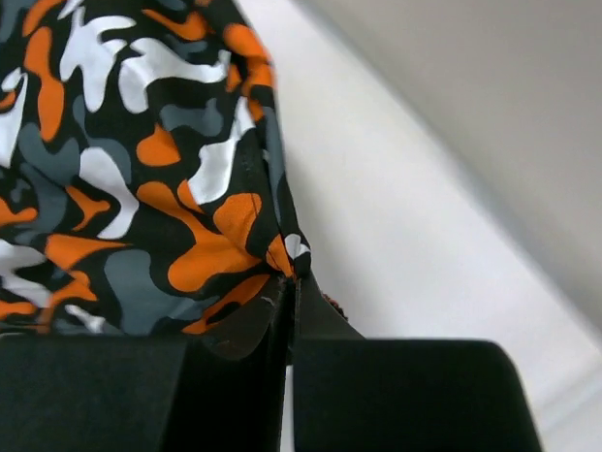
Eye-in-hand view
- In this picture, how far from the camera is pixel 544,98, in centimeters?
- about 35.4 centimeters
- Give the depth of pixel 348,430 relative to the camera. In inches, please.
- about 1.2 inches
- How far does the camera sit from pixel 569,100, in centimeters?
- about 33.2 centimeters
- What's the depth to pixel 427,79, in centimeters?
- about 48.4 centimeters
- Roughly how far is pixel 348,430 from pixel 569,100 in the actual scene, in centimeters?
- about 40.6 centimeters
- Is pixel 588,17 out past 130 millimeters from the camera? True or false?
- true
